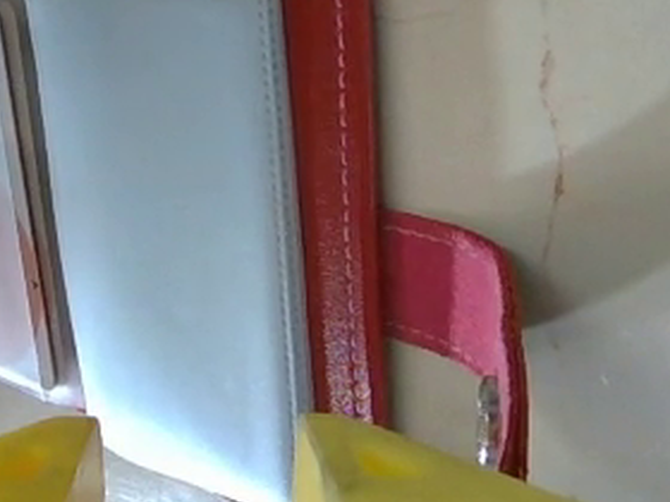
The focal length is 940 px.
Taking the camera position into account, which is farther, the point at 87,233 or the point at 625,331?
the point at 87,233

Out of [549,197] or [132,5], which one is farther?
[132,5]

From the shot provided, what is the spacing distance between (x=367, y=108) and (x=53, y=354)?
0.101 meters

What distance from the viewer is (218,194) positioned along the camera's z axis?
155mm

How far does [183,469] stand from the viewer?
0.609 feet

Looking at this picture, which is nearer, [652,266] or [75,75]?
[652,266]

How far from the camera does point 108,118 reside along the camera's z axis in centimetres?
16.5

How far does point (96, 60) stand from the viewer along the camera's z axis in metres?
0.162

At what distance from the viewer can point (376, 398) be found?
0.153 meters

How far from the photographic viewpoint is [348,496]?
0.077m

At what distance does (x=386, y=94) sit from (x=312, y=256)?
1.09 inches

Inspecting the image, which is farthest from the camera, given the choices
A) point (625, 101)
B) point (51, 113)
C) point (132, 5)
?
point (51, 113)

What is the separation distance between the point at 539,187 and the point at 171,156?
62 mm

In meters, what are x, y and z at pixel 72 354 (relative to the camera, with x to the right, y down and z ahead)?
(-0.056, 0.022, 0.199)

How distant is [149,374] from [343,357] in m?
0.048

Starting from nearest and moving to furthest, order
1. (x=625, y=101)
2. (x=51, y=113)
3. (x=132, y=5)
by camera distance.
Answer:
(x=625, y=101) < (x=132, y=5) < (x=51, y=113)

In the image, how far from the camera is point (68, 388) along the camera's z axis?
0.205m

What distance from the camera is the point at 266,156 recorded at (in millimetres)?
146

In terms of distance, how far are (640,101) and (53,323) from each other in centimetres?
12.9

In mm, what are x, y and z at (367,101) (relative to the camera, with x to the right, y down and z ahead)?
(5, -22, 136)

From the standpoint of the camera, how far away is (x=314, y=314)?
0.500 feet

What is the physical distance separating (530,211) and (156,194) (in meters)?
0.065

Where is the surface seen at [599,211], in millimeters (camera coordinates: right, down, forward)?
(33, -6, 128)
